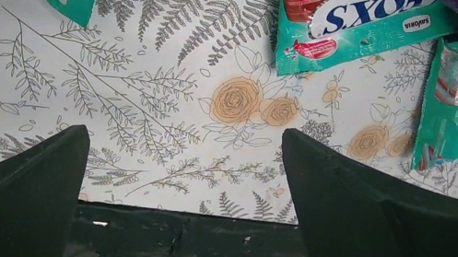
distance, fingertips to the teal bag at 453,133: 27.2 cm
